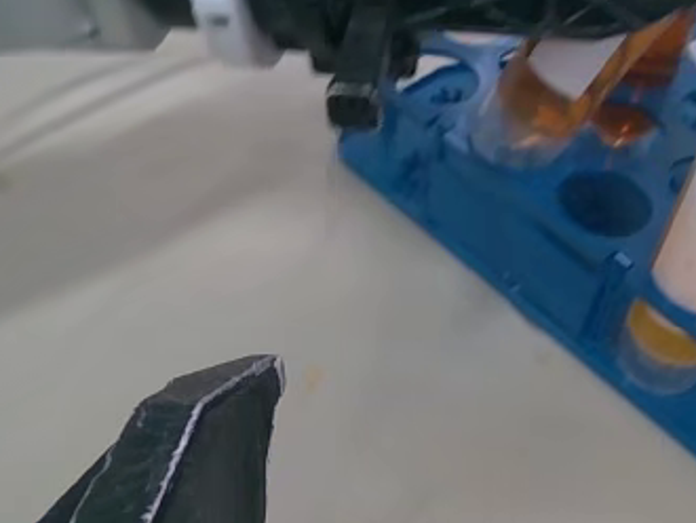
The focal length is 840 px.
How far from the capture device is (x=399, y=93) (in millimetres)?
272

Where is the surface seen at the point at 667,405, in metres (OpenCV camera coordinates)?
(0.098, 0.044, 0.244)

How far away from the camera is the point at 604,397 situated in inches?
10.00

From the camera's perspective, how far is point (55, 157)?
0.997 ft

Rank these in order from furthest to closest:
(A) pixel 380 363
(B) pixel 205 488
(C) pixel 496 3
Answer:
1. (A) pixel 380 363
2. (C) pixel 496 3
3. (B) pixel 205 488

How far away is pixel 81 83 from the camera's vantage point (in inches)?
12.94

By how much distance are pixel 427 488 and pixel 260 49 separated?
12.7 centimetres

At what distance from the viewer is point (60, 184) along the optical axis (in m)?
0.296

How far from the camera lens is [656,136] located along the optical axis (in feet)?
0.852

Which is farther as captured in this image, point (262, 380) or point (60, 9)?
point (60, 9)

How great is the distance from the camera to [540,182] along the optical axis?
243 millimetres

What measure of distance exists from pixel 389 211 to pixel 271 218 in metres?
0.041

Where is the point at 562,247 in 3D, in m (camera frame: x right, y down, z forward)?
(0.063, -0.004, 0.239)

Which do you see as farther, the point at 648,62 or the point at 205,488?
the point at 648,62

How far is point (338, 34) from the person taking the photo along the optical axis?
21.2 centimetres

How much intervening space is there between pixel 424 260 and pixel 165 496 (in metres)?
0.221

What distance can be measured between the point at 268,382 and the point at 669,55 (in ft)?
0.720

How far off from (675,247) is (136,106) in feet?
0.676

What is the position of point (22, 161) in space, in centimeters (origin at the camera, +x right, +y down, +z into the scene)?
(-11.0, -3.4, 30.2)

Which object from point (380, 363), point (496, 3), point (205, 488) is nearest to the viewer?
point (205, 488)

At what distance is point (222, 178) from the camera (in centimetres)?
30.2

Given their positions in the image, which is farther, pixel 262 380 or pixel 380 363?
pixel 380 363

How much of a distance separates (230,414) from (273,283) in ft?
0.628
